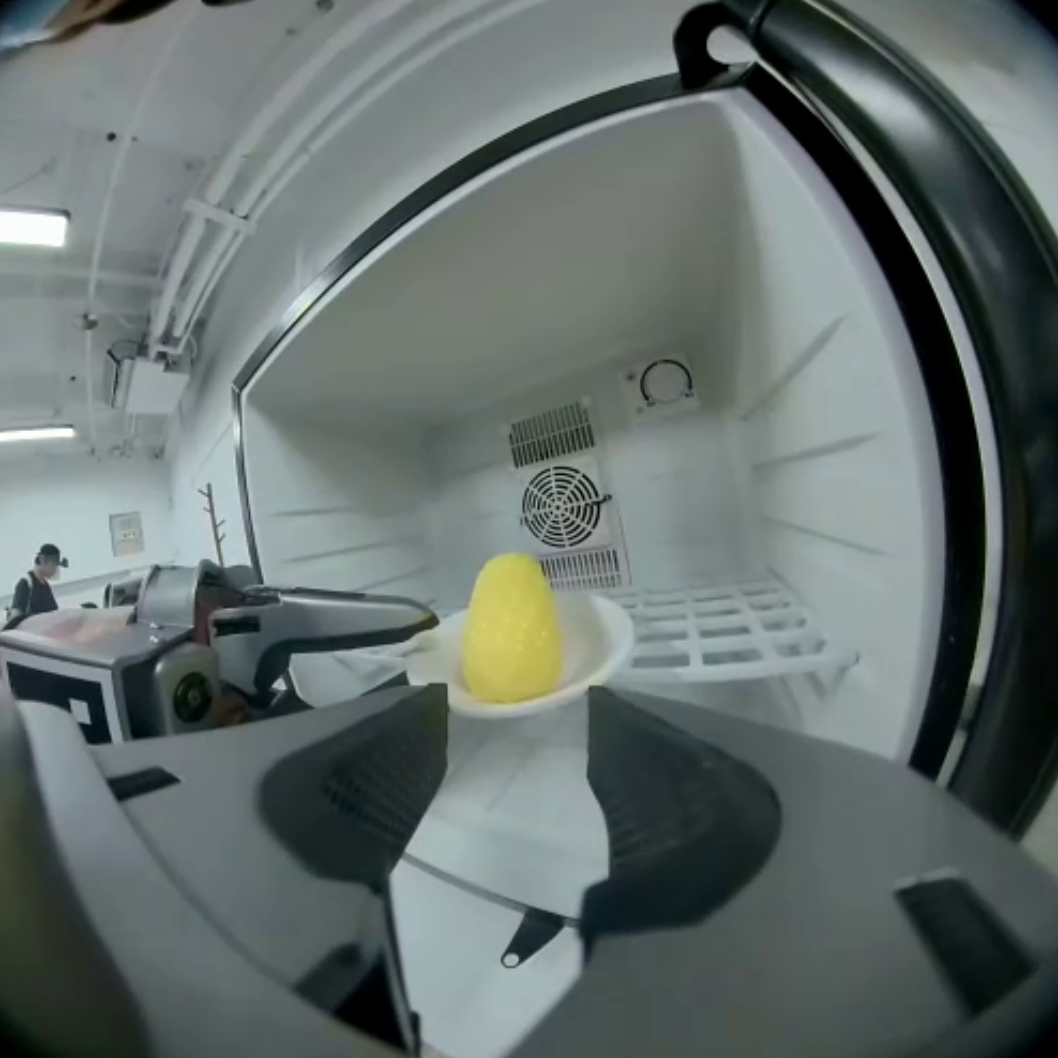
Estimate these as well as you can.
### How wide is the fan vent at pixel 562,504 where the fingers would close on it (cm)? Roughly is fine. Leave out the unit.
8

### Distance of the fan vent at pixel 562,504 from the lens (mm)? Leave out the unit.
322

